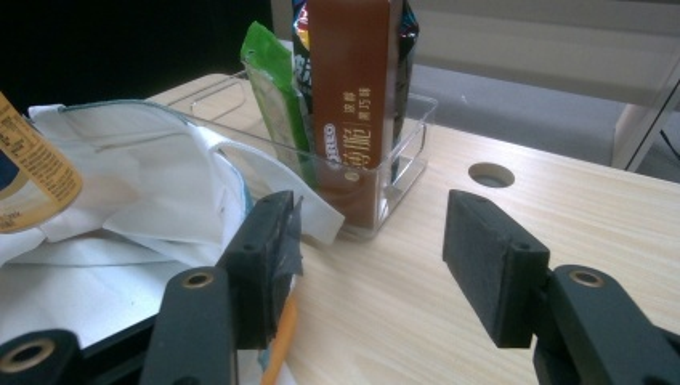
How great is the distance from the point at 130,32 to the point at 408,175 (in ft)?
4.124

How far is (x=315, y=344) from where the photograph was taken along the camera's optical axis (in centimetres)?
23.9

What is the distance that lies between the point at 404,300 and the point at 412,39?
20.5cm

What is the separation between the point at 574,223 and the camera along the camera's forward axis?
0.326 m

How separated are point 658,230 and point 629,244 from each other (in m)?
0.041

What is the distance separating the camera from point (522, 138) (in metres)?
1.698

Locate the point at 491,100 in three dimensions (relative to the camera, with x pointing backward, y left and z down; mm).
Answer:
(-2039, -897, -554)

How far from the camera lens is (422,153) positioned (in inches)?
16.36

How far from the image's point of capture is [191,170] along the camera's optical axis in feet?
0.975

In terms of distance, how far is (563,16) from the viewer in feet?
3.928

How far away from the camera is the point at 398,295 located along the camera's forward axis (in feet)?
0.882

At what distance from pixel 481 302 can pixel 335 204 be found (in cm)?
23.1

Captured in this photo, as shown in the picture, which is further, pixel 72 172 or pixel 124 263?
pixel 124 263

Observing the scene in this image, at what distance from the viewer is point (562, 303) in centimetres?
6.3

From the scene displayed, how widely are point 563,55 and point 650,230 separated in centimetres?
121.1

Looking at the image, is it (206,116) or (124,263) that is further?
(206,116)

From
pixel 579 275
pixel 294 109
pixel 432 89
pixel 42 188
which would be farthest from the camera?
pixel 432 89

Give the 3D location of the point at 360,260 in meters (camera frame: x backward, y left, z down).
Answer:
(-0.297, -0.018, 0.056)

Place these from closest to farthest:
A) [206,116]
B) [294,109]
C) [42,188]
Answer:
[42,188]
[294,109]
[206,116]

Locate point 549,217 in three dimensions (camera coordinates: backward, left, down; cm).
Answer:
(-33.4, -20.3, 2.2)

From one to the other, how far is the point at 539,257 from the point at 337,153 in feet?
0.705

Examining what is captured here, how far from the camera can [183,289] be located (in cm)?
6.4

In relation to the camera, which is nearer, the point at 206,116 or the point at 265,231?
the point at 265,231
